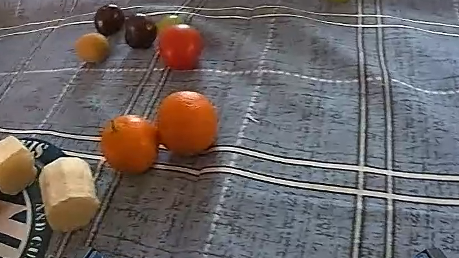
Q1. the red tomato seen at (180, 44) how wide
(Unit: centimeters) Answer in a sentence.
A1. The breadth of the red tomato seen at (180, 44) is about 3.3 cm.

Q2. Which of the red tomato seen at (180, 44) and the dark purple round fruit seen at (108, 20) is at the greater distance from the camera? Answer in a sentence.
A2. Checking the red tomato seen at (180, 44) against the dark purple round fruit seen at (108, 20), the farther from the camera turns out to be the dark purple round fruit.

